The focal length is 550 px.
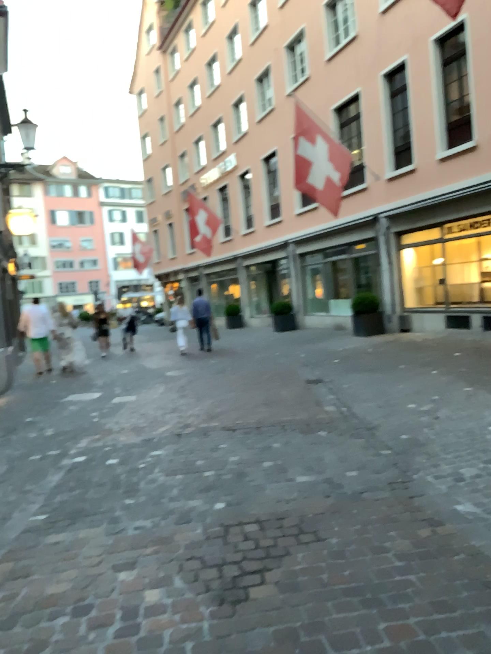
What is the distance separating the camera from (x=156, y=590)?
2.45m

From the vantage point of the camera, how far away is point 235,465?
4195mm

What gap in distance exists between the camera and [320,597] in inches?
89.7

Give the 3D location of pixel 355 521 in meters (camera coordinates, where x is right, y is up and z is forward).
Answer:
(0.61, -1.12, 3.03)

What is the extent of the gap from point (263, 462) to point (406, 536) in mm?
1573

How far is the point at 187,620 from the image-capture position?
2191mm

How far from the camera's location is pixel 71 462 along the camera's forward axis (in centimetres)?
459

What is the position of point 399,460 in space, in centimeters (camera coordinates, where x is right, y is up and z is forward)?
(115, -104, 406)

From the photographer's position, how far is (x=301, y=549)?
273 cm

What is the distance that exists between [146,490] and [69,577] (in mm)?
1141

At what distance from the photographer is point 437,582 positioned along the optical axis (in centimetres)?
235

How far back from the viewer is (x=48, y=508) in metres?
3.61

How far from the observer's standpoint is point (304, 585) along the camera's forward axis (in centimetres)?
239

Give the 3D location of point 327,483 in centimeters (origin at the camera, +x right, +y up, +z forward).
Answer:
(56, -110, 368)
